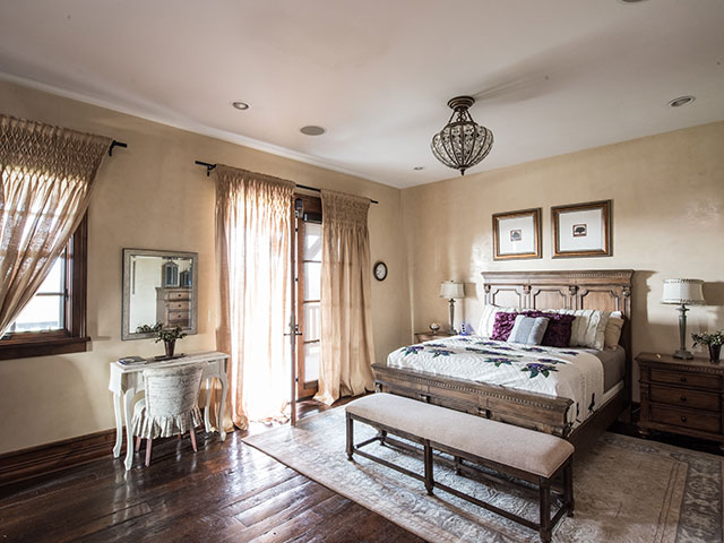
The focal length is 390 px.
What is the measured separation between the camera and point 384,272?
18.9 ft

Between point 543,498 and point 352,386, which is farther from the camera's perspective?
point 352,386

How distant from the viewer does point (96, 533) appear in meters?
2.21

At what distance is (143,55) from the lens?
8.27 ft

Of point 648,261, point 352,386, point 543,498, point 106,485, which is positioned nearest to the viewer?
point 543,498

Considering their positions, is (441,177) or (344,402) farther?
(441,177)

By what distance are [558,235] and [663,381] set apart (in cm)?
182

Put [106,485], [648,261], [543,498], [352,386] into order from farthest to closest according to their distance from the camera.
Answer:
1. [352,386]
2. [648,261]
3. [106,485]
4. [543,498]

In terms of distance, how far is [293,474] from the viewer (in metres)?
2.87

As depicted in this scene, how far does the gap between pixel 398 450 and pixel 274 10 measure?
3167 millimetres

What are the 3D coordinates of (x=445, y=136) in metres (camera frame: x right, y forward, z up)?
(0.63, 2.97, 1.02)

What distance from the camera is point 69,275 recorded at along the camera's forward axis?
302 centimetres

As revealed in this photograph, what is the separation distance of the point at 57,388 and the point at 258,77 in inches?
107

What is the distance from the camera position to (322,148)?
4340mm

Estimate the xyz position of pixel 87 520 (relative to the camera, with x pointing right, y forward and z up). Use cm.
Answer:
(-162, 232, -147)

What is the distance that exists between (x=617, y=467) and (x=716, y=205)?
2.59m

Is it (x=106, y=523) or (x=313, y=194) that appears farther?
(x=313, y=194)

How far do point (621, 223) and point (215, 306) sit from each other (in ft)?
13.9

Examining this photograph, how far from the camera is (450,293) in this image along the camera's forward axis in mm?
5184

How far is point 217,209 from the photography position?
374 centimetres

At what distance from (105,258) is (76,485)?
164 cm

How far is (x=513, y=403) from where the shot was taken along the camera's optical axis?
2.82 m

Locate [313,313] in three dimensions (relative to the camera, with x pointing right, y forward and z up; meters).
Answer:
(-0.60, 4.89, -0.53)
